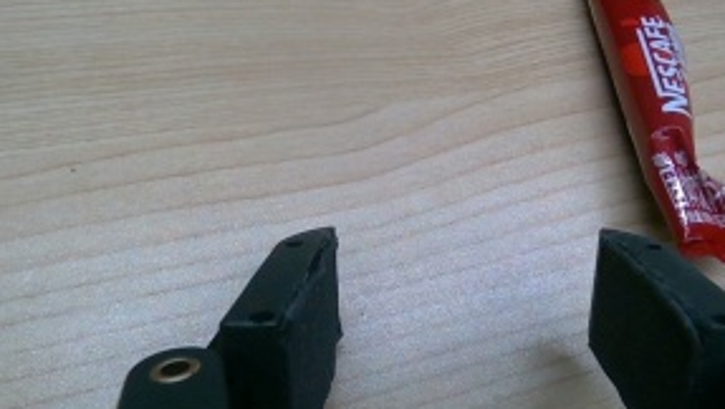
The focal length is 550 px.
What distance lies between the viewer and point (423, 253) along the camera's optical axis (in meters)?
0.118

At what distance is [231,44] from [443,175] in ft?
0.229

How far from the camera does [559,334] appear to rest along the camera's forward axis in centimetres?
10.8

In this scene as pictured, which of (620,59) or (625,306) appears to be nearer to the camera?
(625,306)

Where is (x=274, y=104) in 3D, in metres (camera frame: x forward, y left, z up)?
(0.142, 0.022, 0.025)

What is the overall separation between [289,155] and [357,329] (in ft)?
0.154

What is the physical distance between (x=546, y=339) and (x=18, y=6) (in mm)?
162

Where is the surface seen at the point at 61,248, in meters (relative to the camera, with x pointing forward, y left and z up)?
(0.116, 0.061, -0.009)

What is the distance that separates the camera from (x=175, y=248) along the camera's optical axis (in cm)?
11.7

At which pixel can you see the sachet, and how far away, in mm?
(663,89), 127 mm

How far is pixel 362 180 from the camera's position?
129 mm

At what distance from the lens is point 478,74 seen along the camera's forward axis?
0.501 feet

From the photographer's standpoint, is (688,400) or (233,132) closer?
(688,400)

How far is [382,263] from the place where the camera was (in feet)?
0.382

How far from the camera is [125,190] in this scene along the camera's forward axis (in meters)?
0.125

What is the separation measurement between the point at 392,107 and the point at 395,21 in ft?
0.115

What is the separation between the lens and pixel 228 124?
138 mm
